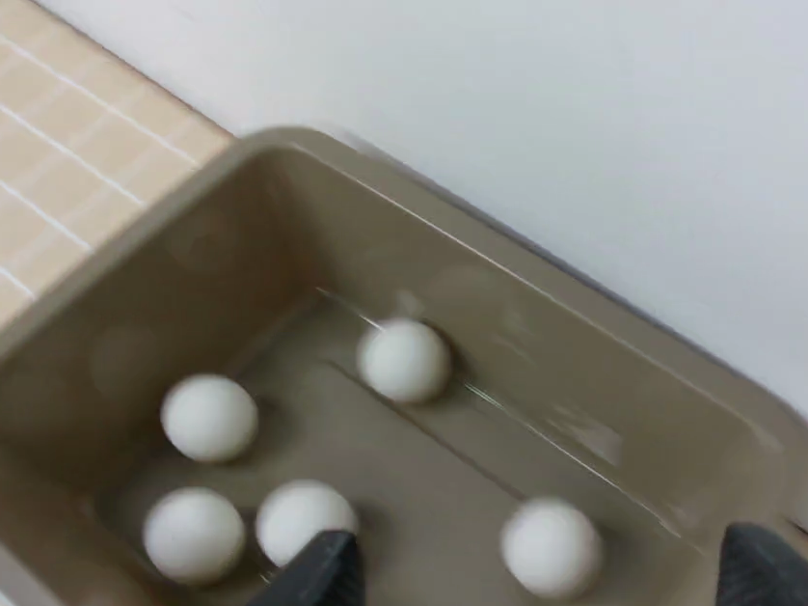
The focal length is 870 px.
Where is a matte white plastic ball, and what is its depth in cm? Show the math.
Location: (210, 413)
Endpoints: (176, 385), (242, 451)
Size in the image = √((242 − 176)² + (451 − 385)²) = 93 px
Actual size ≈ 4.4 cm
Distance from the camera = focal length × actual size / size in the image = 870 × 4.4 / 93 = 41.2 cm
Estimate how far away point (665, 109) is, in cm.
26.2
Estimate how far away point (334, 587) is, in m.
0.098
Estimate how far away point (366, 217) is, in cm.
40.7
